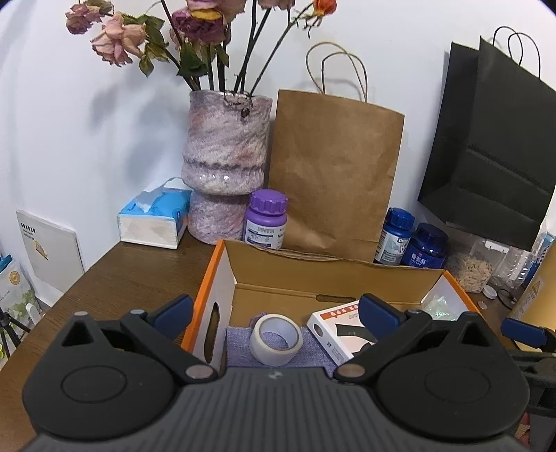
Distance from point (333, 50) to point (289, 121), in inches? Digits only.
6.2
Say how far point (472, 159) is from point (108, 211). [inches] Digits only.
30.3
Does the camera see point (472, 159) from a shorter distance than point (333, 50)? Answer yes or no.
Yes.
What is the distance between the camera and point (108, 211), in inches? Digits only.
22.1
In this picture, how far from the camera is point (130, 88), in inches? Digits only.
16.5
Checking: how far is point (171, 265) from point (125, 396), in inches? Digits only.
13.0
